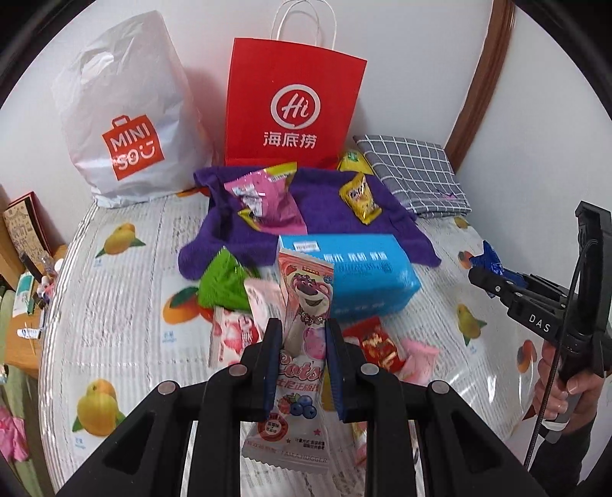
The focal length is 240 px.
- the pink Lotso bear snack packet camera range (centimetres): 12
